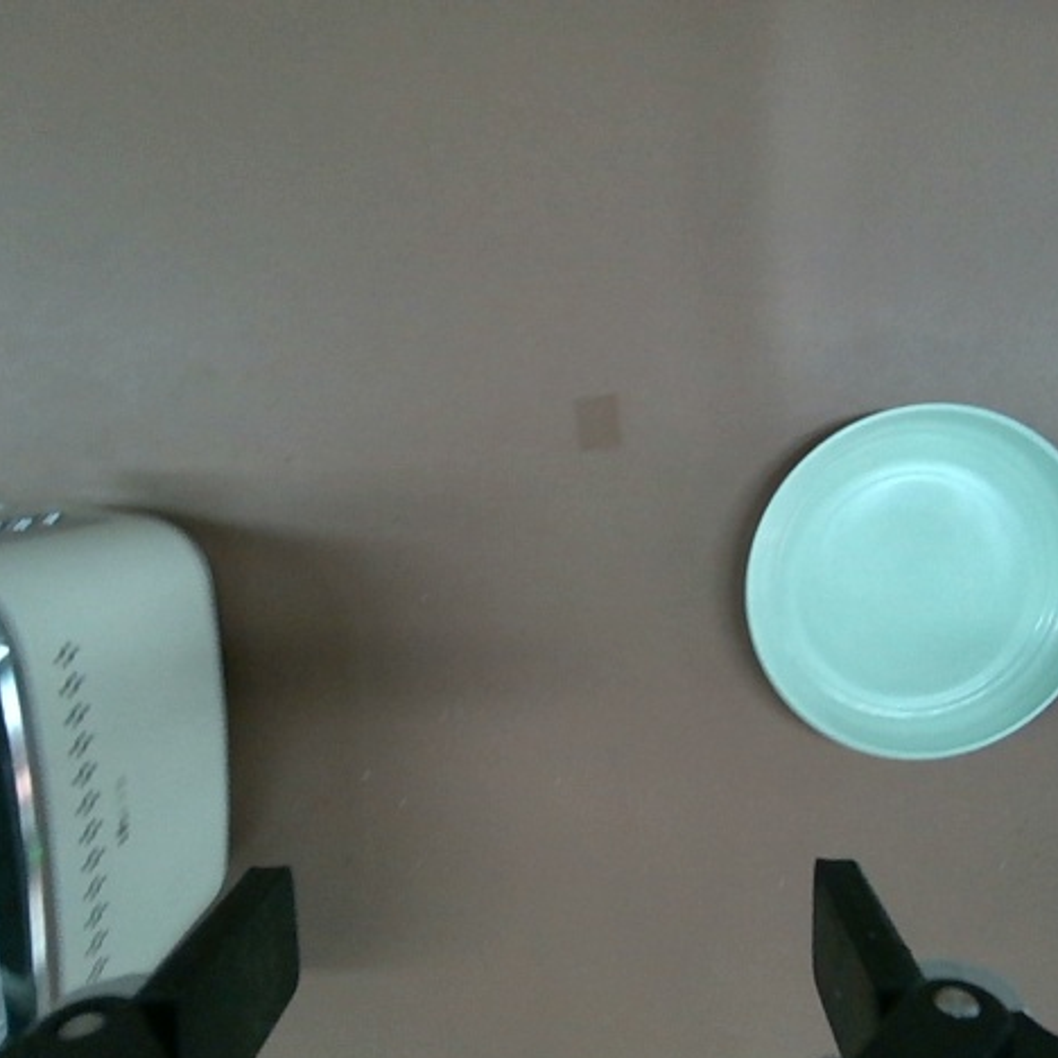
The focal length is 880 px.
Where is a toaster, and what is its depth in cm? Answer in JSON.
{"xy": [53, 654], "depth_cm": 35.5}
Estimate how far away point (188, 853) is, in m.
0.458
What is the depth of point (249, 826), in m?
0.531
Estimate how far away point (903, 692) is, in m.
0.506
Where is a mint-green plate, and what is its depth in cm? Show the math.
Position in the image: (928, 586)
Opposite edges: (926, 405), (926, 758)
Size in the image = 758 - 405 = 353 px
Actual size ~ 19.9 cm
Depth = focal length * actual size / size in the image = 880 * 19.9 / 353 = 49.6 cm
